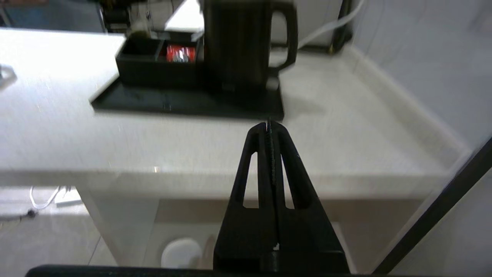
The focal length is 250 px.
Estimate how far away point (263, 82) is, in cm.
50.5
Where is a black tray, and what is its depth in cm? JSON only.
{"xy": [253, 106], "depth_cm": 48.1}
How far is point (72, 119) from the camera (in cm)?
41.9
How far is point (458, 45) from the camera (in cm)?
39.7
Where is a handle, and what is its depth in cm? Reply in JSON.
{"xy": [291, 20], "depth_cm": 43.3}
